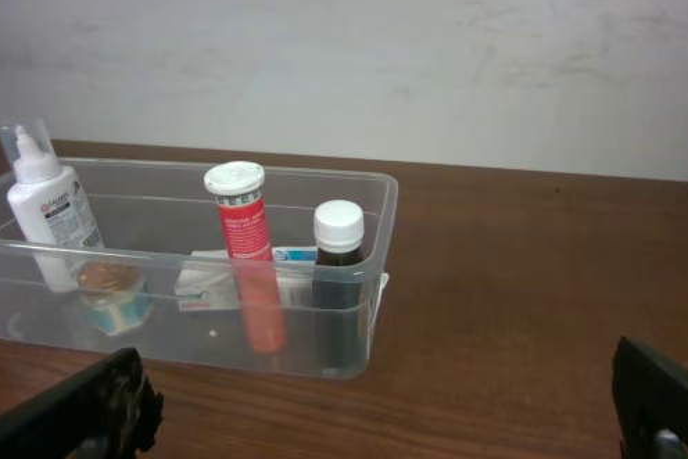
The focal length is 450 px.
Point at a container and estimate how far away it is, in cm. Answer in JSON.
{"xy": [153, 207], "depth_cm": 40.3}
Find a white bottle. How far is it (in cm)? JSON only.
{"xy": [46, 194], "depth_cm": 34.8}
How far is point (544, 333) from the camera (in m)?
0.34
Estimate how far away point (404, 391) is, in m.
0.30
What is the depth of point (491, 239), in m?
0.46
